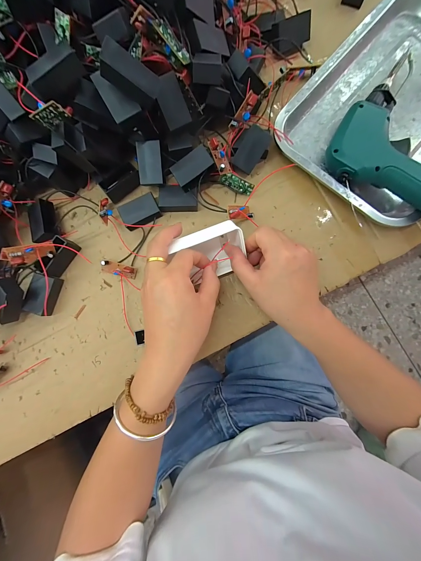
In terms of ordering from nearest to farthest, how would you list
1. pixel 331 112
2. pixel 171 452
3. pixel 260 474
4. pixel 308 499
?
pixel 308 499
pixel 260 474
pixel 331 112
pixel 171 452

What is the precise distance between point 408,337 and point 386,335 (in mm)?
107

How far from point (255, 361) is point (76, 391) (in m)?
0.30

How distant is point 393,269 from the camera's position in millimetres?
1057

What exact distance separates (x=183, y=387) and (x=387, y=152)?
458 mm

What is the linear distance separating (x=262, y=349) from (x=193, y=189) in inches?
12.46

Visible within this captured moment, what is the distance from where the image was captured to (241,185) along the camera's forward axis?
0.921 feet

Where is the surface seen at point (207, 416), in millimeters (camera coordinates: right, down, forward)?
(-5, 232, 381)

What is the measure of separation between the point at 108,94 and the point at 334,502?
0.41 m

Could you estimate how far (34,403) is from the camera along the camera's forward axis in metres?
0.27

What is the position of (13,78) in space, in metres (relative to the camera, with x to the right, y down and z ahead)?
(-0.201, -0.206, 0.226)

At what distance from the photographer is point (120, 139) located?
265 millimetres

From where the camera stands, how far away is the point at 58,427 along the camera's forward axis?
0.869 feet

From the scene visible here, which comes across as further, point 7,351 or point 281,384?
point 281,384

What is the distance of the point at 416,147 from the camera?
28.7cm

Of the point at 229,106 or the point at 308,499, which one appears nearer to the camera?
the point at 308,499

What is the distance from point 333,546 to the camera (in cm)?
15.7

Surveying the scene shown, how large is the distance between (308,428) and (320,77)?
1.578ft

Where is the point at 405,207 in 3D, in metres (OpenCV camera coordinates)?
(0.235, -0.088, 0.268)

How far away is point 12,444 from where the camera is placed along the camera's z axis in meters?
0.27

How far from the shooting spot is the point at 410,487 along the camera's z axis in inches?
6.88

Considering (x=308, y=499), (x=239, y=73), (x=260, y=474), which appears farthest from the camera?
(x=239, y=73)

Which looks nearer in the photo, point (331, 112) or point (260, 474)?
point (260, 474)
